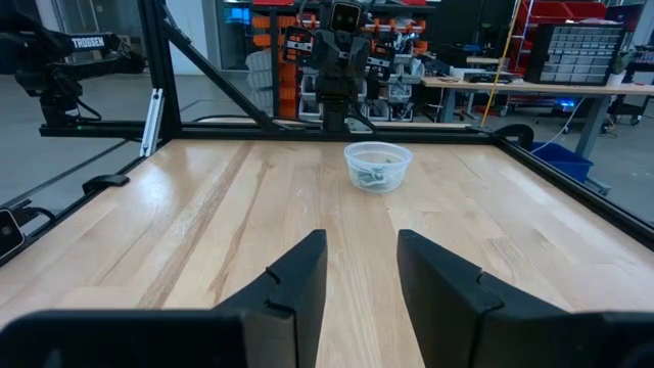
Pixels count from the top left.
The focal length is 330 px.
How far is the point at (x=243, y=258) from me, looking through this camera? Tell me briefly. The depth of the point at (x=243, y=258) is 35.7 cm.
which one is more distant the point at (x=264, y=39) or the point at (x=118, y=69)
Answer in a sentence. For the point at (x=264, y=39) versus the point at (x=118, y=69), the deeper object is the point at (x=264, y=39).
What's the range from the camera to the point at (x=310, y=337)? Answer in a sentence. The estimated depth of the point at (x=310, y=337) from the camera is 7.3 cm.
